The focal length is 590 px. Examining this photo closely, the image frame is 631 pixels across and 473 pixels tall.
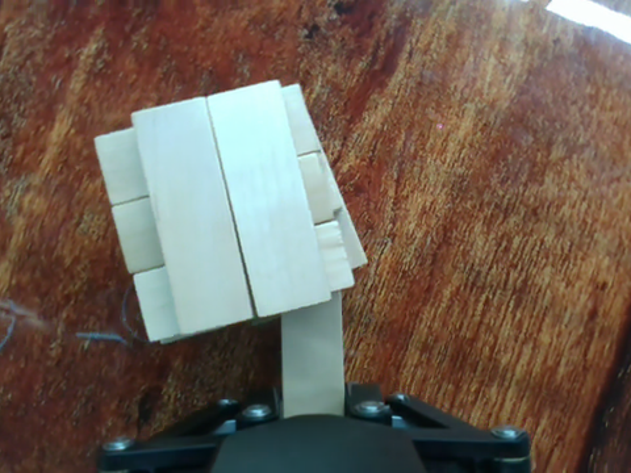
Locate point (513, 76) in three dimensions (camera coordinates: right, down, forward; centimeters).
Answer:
(10.1, -8.1, 30.1)

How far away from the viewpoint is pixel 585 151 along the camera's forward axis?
29.9cm

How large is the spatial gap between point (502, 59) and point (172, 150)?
0.187 m

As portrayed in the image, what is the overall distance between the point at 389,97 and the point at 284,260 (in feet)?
0.459

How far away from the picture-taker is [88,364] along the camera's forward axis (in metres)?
0.299

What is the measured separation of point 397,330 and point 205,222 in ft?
0.447

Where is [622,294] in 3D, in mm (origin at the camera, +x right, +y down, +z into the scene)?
(153, 29, 296)

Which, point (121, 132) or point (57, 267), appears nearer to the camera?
point (121, 132)

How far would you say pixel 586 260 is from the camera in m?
0.297

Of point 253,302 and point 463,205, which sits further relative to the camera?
point 463,205

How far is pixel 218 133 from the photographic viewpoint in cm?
19.9

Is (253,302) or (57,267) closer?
(253,302)

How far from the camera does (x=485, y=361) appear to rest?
0.971 ft

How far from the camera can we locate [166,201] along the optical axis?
0.654 ft

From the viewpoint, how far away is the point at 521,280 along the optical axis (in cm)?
29.7

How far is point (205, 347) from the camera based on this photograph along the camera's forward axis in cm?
29.8

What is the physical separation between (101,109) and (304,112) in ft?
0.473

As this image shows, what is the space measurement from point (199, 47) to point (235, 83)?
0.026 m

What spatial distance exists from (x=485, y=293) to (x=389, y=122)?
0.099 metres

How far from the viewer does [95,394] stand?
0.299 metres

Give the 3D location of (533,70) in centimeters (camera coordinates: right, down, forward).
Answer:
(11.1, -8.5, 30.1)
